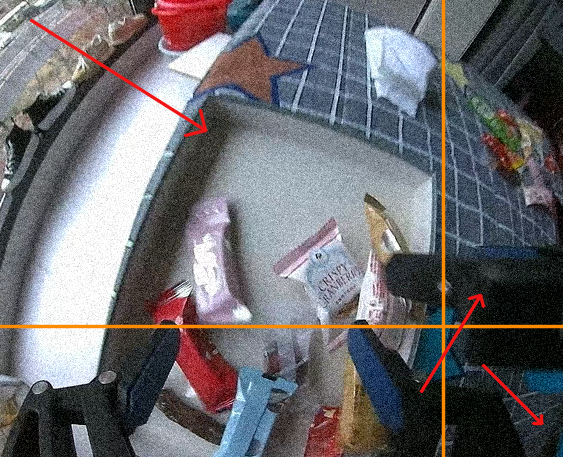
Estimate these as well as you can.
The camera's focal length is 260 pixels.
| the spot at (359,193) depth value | 221 millimetres |
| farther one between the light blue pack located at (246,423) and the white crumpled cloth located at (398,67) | the white crumpled cloth |
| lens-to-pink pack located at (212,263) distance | 172 millimetres |
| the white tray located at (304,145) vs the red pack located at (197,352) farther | the white tray |
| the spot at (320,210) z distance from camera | 211 millimetres |
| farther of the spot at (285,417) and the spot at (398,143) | the spot at (398,143) |
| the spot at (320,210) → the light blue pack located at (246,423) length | 168 millimetres |
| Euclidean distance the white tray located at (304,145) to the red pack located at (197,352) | 190 millimetres |
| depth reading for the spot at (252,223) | 200 millimetres |
